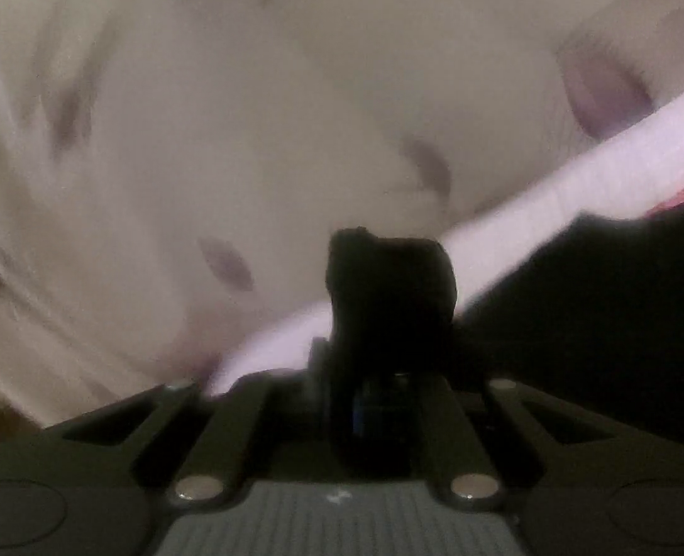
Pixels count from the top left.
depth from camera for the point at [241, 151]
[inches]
14.8 in
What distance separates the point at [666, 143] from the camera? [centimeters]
23.7 cm
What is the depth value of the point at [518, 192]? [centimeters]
32.4 cm
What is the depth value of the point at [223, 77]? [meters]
0.329 m
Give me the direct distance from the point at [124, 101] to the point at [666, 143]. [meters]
0.427 m
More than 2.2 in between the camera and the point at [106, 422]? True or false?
True
